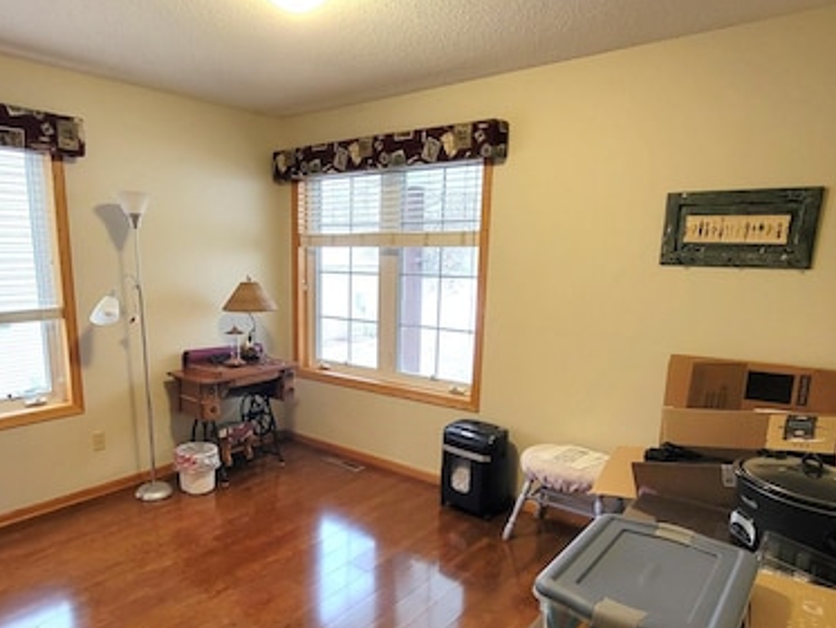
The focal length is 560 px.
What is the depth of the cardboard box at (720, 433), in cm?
193.8
